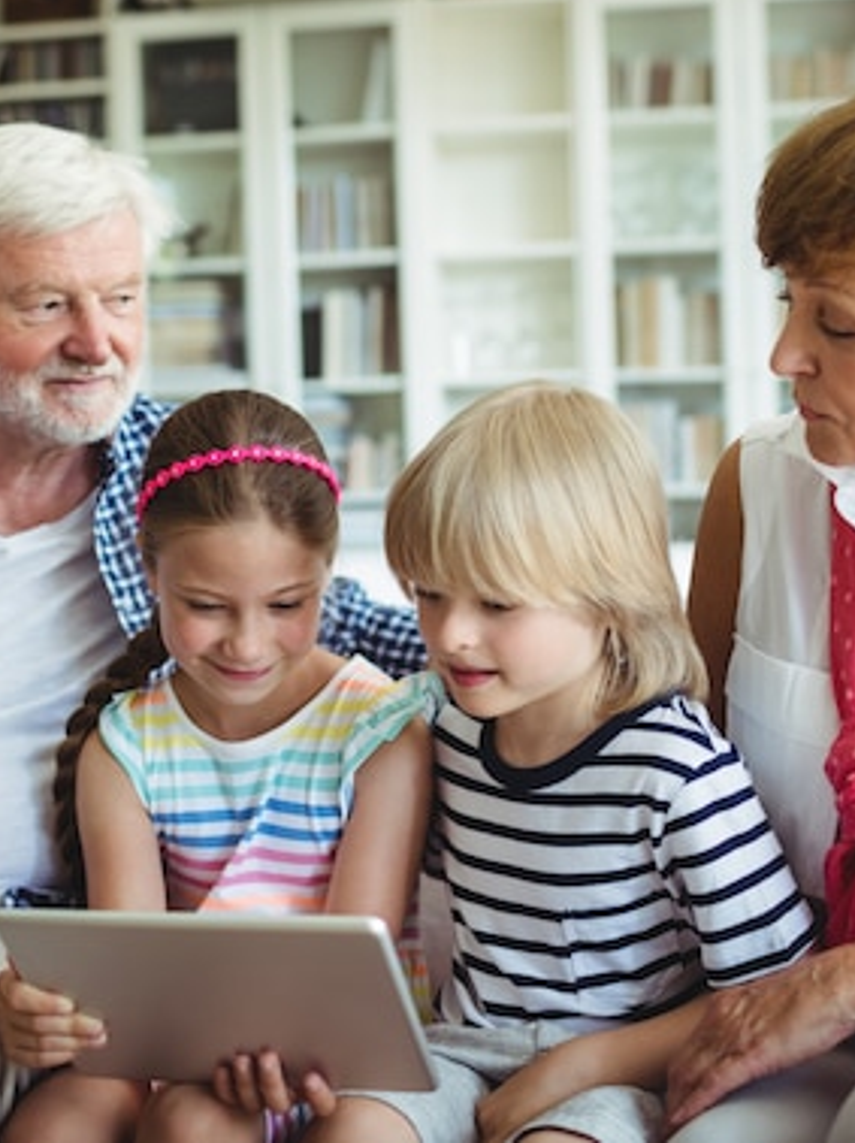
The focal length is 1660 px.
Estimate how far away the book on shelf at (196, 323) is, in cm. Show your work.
Edges: (150, 324), (243, 325)
Actual size ≈ 29.5 cm
Size in pixels = √((243 − 150)² + (325 − 324)²) = 93 px
Depth = focal length × actual size / size in pixels = 1660 × 29.5 / 93 = 526.6 cm
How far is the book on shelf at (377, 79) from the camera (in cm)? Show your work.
Edges: (376, 39), (376, 122)
Actual size ≈ 25.6 cm
Size in pixels = 122 − 39 = 83 px
Depth = focal length × actual size / size in pixels = 1660 × 25.6 / 83 = 512.0 cm
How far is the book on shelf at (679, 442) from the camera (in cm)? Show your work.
Edges: (631, 418), (722, 418)
Actual size ≈ 27.6 cm
Size in pixels = 722 − 631 = 91 px
Depth = focal length × actual size / size in pixels = 1660 × 27.6 / 91 = 503.5 cm
